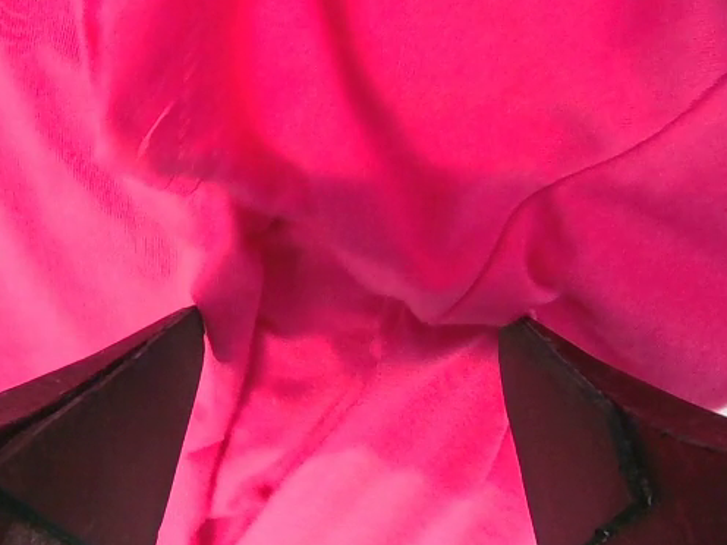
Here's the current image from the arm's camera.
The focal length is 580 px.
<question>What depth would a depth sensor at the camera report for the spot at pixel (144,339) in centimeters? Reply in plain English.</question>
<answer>11.8 centimeters or so.</answer>
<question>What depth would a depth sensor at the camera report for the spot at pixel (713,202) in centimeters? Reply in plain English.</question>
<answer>The depth is 12.2 centimeters.</answer>
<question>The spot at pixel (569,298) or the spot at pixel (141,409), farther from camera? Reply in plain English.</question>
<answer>It would be the spot at pixel (569,298).</answer>
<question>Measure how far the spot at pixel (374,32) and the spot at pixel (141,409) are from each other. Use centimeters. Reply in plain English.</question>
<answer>Close to 8.7 centimeters.</answer>
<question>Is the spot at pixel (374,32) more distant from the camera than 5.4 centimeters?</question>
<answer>yes</answer>
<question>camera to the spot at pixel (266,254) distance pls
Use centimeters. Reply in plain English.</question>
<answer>Around 14.1 centimeters.</answer>
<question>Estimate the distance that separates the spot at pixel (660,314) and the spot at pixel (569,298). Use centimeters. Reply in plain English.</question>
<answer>Estimated: 2.1 centimeters.</answer>
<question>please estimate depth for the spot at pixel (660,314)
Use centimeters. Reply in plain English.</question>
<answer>It's about 13.3 centimeters away.</answer>
